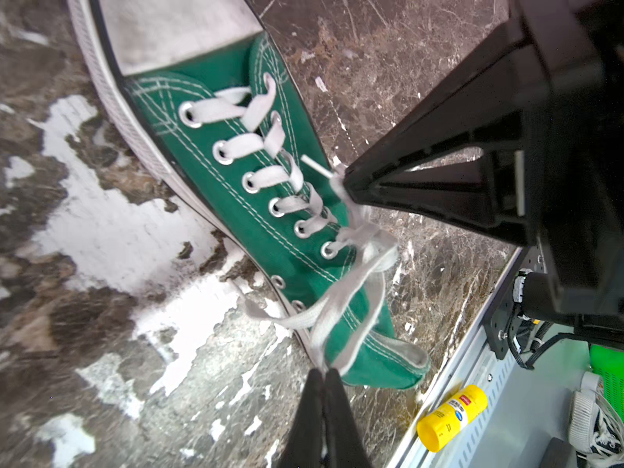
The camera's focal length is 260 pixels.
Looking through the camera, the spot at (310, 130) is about 6.2 inches away.
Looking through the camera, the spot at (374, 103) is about 8.8 inches away.
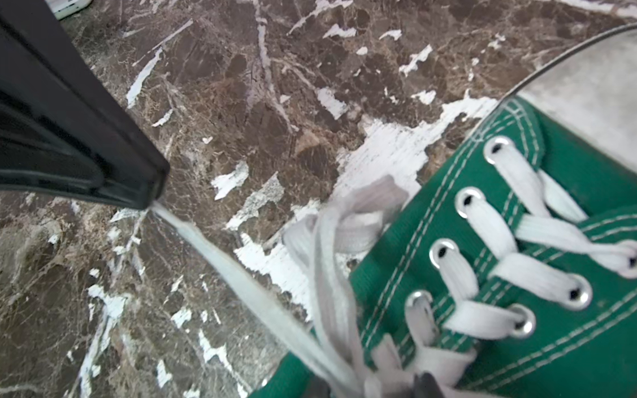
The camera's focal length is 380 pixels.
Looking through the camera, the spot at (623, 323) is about 3.6 inches away.
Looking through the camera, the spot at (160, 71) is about 11.3 inches away.
